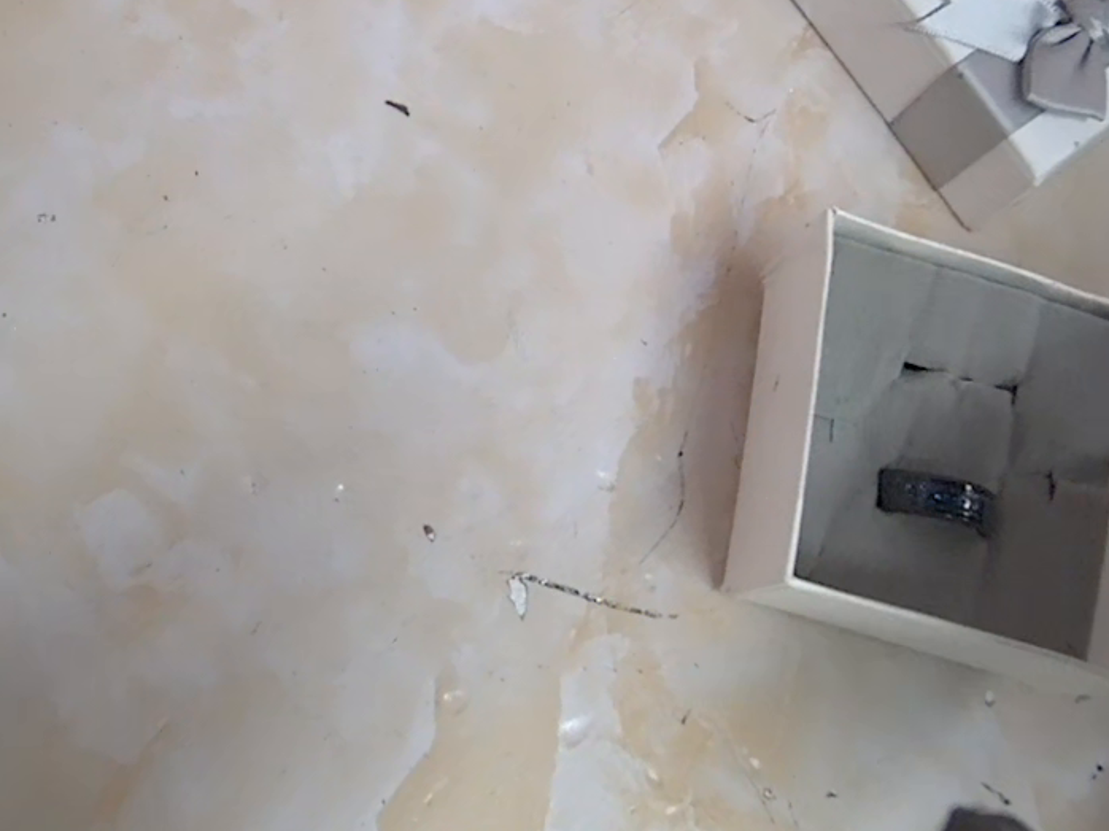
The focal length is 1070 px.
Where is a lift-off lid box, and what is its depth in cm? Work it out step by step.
Pixel: (772, 431)
Edges: (906, 644), (967, 253)
Size in pixels = √((967 − 906)² + (644 − 253)²) = 396 px
Actual size ≈ 7.5 cm
Distance from the camera = focal length × actual size ÷ size in pixels = 1070 × 7.5 ÷ 396 = 20.3 cm
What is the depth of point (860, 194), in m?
0.261
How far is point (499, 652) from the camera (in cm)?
20.9
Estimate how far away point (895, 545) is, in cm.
21.2
